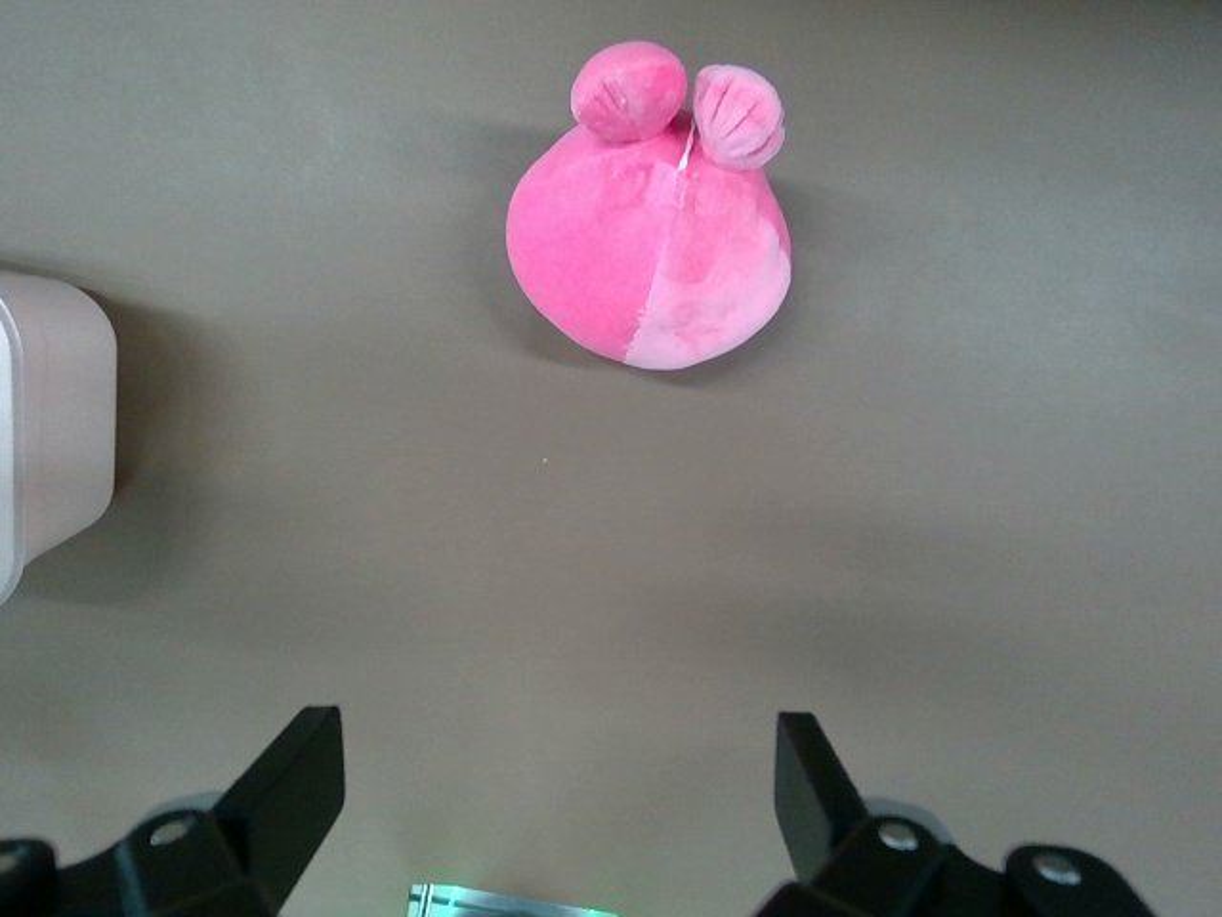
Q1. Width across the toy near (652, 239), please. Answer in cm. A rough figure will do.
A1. 17

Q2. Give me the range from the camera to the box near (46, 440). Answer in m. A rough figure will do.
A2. 0.47

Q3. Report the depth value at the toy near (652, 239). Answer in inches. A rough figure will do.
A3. 16

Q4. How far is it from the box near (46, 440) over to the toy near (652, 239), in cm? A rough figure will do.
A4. 40

